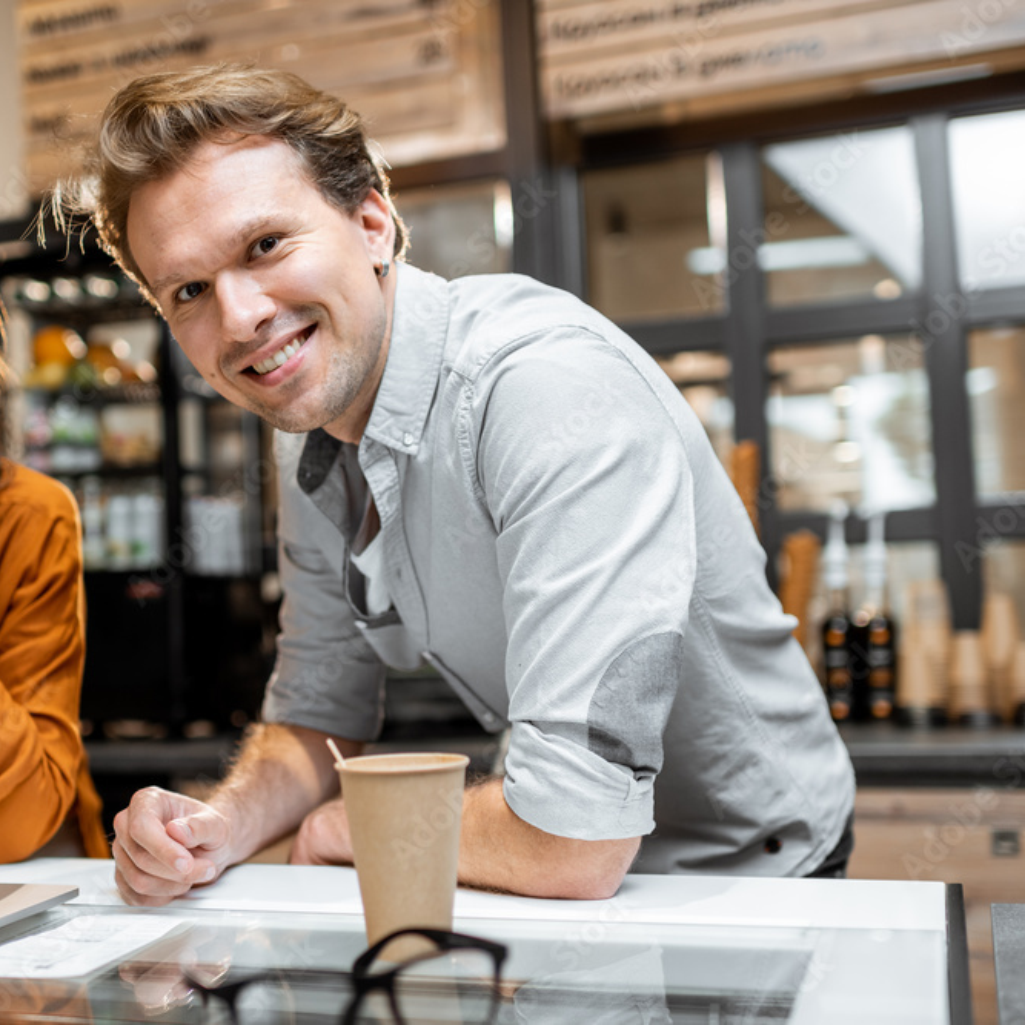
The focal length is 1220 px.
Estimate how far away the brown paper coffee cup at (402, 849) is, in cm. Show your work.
Opposite edges: (374, 755), (374, 944)
Real span ~ 11.2 cm
Span in the image = 944 - 755 = 189 px
Depth = focal length * real span / span in the image = 1220 * 11.2 / 189 = 72.3 cm
